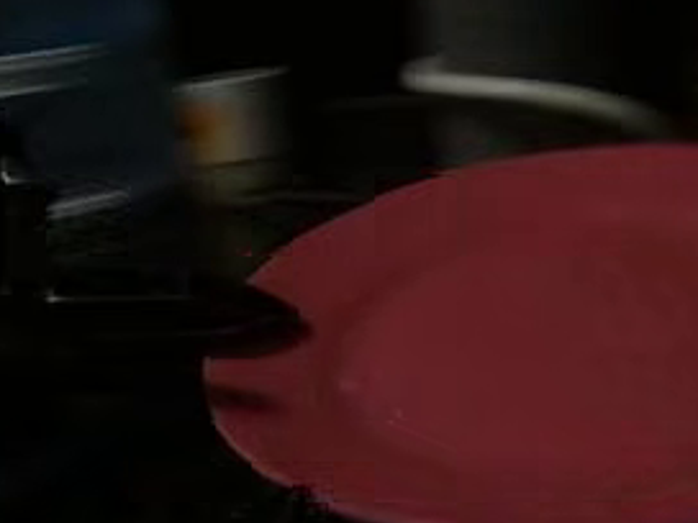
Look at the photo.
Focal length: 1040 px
- point 596,247 / the plate at 624,342 distance: 6.1 centimeters
- point 357,437–point 216,301 distance: 6.2 centimeters
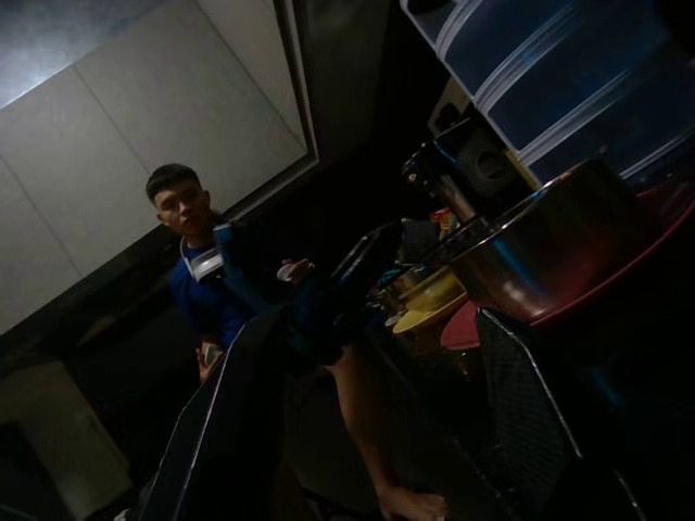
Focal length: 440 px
- point 578,63 / point 185,306 distance: 126.7 centimeters
- point 601,278–point 187,244 distance: 138.3 centimeters
